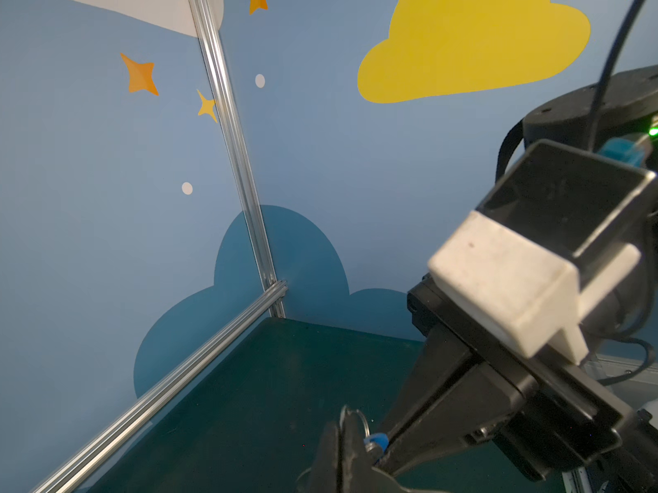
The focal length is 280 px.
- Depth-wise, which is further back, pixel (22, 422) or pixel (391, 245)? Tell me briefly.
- Pixel (391, 245) is the farther one.
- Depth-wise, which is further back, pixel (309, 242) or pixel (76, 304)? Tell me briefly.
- Pixel (309, 242) is the farther one.
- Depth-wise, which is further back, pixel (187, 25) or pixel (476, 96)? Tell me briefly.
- Pixel (187, 25) is the farther one.
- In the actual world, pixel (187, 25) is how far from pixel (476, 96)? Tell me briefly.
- ~564 mm
